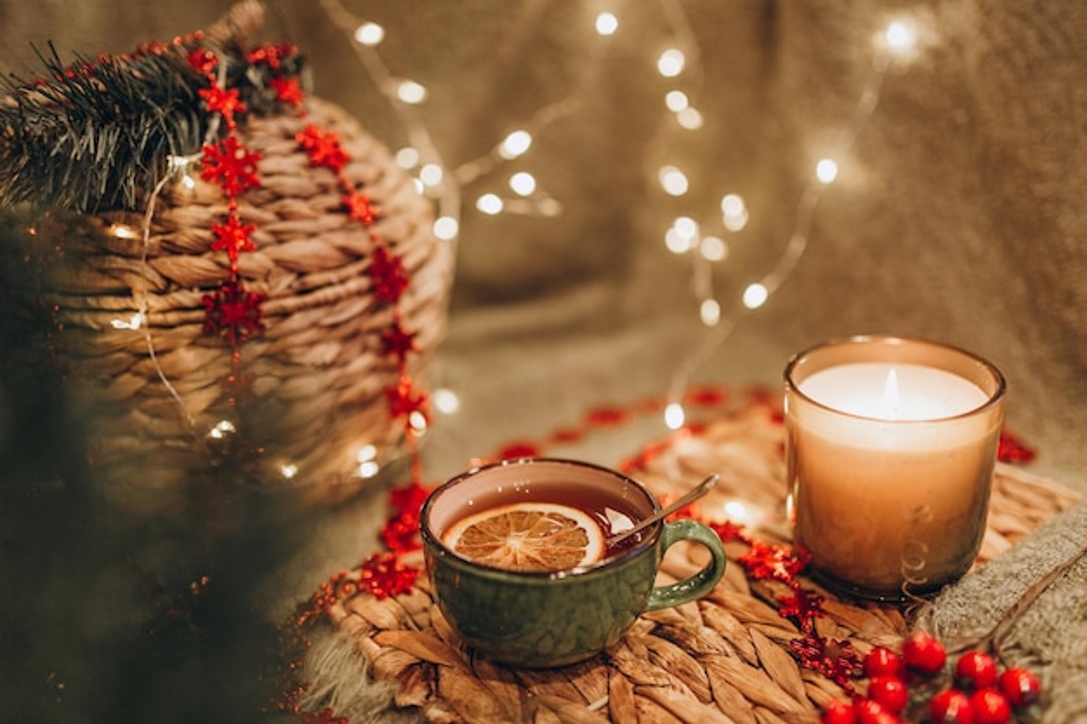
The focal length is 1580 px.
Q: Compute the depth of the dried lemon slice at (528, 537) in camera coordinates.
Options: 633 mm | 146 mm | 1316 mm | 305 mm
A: 633 mm
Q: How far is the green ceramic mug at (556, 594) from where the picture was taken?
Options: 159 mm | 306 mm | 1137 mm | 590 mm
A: 590 mm
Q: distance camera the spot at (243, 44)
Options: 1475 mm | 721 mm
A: 721 mm
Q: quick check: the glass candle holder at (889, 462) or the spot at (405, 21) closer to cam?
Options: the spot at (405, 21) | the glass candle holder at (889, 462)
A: the glass candle holder at (889, 462)
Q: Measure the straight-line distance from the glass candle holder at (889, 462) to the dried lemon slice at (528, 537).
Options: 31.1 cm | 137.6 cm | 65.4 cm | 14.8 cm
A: 14.8 cm
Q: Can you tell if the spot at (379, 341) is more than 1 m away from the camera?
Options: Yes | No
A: No
